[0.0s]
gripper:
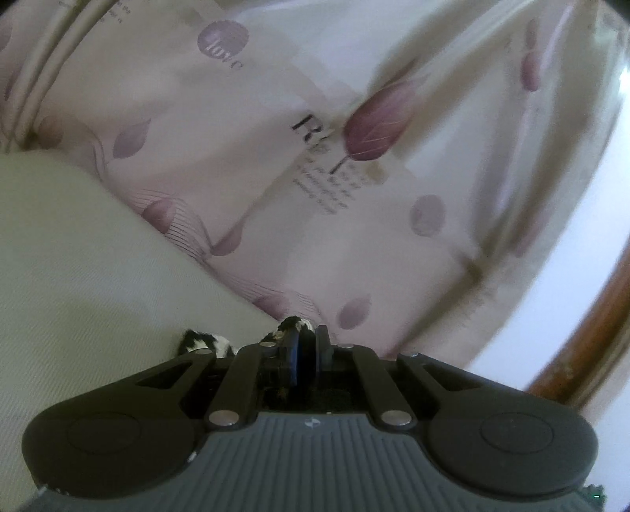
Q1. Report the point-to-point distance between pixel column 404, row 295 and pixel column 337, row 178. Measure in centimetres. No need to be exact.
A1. 27

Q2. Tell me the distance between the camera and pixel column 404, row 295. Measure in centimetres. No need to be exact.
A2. 55

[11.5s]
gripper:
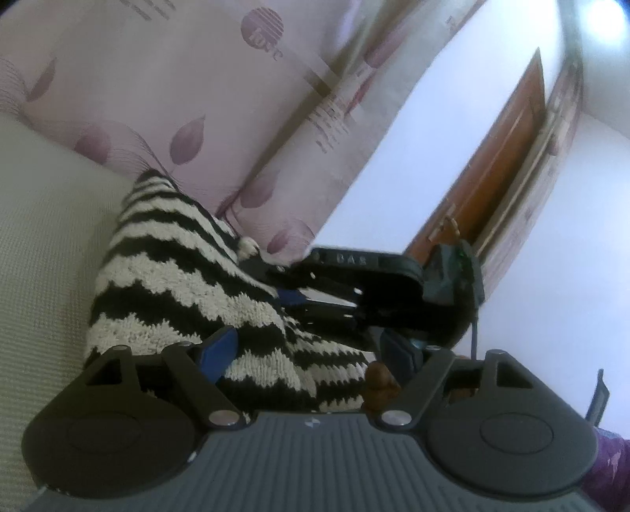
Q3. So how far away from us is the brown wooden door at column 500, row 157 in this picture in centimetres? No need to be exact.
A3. 111

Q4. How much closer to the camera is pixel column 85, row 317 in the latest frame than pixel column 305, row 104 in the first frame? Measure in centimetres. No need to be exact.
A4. 27

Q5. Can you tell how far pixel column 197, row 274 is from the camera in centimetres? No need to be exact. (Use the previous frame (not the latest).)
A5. 44

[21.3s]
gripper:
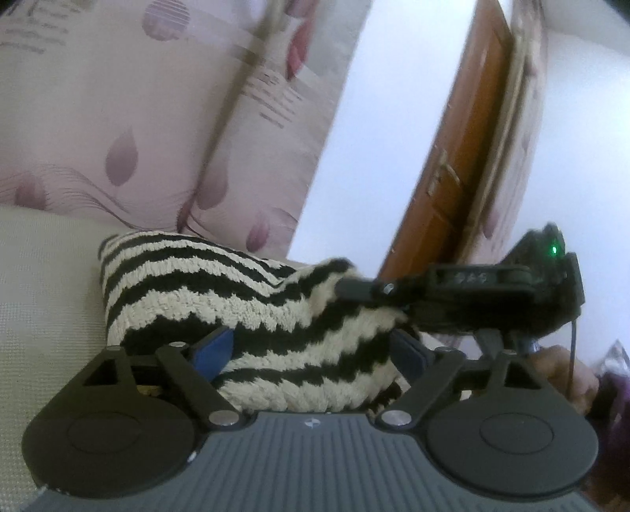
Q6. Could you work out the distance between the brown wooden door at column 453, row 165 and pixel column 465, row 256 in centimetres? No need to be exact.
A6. 40

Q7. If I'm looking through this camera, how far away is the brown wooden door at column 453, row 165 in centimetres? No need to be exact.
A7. 101

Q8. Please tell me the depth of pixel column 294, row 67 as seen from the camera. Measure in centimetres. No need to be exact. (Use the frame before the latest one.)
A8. 43

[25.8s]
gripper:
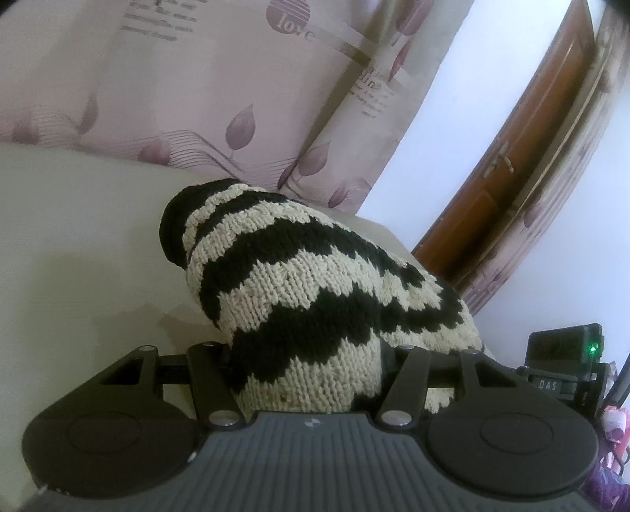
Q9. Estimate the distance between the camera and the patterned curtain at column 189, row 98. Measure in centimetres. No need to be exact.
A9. 41

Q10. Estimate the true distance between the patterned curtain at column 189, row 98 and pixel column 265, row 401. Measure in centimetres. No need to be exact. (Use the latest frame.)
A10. 50

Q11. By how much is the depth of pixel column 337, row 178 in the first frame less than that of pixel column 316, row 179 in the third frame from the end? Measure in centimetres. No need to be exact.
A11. 19

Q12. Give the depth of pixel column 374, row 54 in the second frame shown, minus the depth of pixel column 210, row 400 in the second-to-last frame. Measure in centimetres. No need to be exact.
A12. 36

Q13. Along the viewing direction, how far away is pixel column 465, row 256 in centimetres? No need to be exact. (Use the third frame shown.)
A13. 116

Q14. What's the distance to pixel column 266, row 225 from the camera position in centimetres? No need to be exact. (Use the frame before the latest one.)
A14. 58

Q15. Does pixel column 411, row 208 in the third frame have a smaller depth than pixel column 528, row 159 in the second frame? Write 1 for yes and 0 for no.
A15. 1

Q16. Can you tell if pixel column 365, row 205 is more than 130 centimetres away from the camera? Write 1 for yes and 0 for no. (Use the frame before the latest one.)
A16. 0

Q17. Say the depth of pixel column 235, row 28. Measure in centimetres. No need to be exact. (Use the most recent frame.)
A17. 35

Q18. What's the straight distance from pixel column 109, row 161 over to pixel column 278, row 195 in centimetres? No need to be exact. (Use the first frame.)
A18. 31

